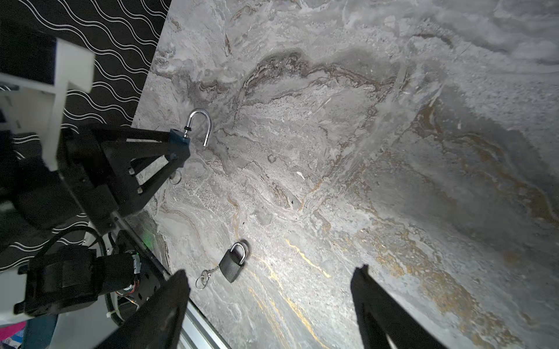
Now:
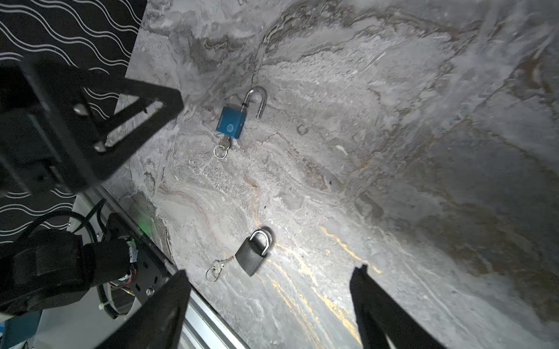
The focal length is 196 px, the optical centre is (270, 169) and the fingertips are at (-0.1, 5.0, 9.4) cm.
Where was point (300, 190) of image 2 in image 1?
[270, 208]
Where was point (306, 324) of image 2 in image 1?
[274, 323]
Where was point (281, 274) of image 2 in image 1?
[255, 280]
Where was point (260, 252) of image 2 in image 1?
[238, 262]
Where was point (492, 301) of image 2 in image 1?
[407, 297]
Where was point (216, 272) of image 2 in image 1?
[204, 281]
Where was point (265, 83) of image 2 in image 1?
[244, 120]
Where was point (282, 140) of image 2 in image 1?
[256, 167]
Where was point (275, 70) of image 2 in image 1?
[252, 109]
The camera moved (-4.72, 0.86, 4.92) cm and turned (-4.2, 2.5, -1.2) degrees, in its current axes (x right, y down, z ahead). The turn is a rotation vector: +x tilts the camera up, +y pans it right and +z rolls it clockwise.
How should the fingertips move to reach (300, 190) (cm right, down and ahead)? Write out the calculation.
Match in image 1: (270, 208)
Lens distortion: small
With the camera's turn undone = (270, 208) rotated by (4.2, -2.5, 1.2) degrees = (261, 193)
Disparity in x = 261 − 300 = -39 px
Pixels from centre = 261 − 270 = -9 px
Depth = (focal length × move right − pixels from centre × move ahead) ÷ disparity = (196 × (-4.72) − (-9) × 4.92) ÷ (-39) = (-925.12 − (-44.28)) ÷ (-39) = -880.84 ÷ (-39) = 22.6 cm
Right of the camera ≈ 3.5 cm
Down from the camera ≈ 2.2 cm
From the fingertips = (right, down, depth) − fingertips = (3.5, 2.2, 22.6) − (-0.1, 5.0, 9.4) = (3.6, -2.8, 13.2) cm
If I closed now, would that point be between the fingertips? no
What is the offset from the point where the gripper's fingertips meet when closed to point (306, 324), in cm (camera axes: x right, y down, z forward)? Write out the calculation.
Match in image 1: (274, 323)
Lens distortion: small
With the camera's turn undone = (274, 323) rotated by (4.2, -2.5, 1.2) degrees = (263, 301)
Disparity in x = 263 − 306 = -43 px
Pixels from centre = 263 − 270 = -7 px
Depth = (focal length × move right − pixels from centre × move ahead) ÷ disparity = (196 × (-4.72) − (-7) × 4.92) ÷ (-43) = (-925.12 − (-34.44)) ÷ (-43) = -890.68 ÷ (-43) = 20.7 cm
Right of the camera ≈ 3.9 cm
Down from the camera ≈ 15.4 cm
From the fingertips = (right, down, depth) − fingertips = (3.9, 15.4, 20.7) − (-0.1, 5.0, 9.4) = (4.0, 10.4, 11.3) cm
If I closed now, would that point be between the fingertips? no
